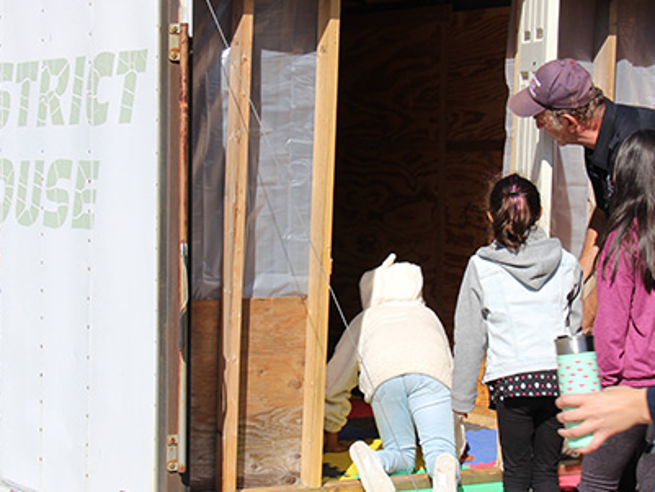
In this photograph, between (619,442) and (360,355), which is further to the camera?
(360,355)

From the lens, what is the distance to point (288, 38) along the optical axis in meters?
5.72

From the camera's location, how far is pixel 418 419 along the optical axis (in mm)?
6330

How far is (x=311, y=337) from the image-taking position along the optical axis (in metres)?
5.77

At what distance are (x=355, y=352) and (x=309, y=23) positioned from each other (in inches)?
82.1

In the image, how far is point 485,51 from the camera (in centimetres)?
849

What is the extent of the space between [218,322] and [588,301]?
72.8 inches

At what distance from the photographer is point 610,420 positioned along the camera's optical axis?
2669mm

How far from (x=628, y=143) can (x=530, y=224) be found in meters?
0.66

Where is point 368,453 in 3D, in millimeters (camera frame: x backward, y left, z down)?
(-5796, -195, 988)

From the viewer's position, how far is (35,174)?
18.6ft

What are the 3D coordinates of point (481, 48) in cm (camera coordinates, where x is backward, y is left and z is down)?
(-853, -107, -138)

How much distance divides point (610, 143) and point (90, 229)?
88.6 inches

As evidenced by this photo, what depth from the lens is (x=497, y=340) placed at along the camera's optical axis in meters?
4.98

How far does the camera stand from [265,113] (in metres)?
5.66

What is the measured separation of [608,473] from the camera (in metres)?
4.58

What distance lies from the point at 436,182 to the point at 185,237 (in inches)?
178

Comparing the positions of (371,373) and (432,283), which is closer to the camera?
(371,373)

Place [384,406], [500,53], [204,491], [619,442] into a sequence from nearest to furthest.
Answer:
[619,442], [204,491], [384,406], [500,53]

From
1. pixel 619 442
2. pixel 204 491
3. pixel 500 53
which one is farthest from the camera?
pixel 500 53

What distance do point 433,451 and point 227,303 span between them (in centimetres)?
145

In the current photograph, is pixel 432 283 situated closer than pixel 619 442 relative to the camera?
No

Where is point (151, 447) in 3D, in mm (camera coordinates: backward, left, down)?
(-4883, 707, 805)
